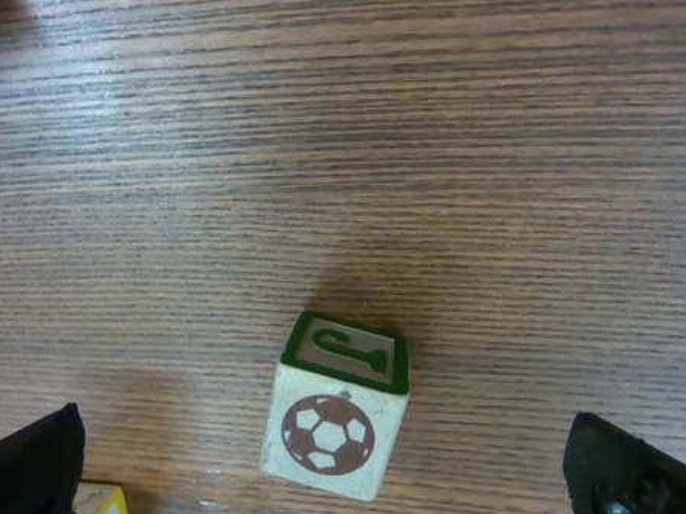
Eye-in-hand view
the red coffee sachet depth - no red coffee sachet visible
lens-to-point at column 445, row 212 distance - 12.6 centimeters
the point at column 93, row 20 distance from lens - 12.2 centimeters
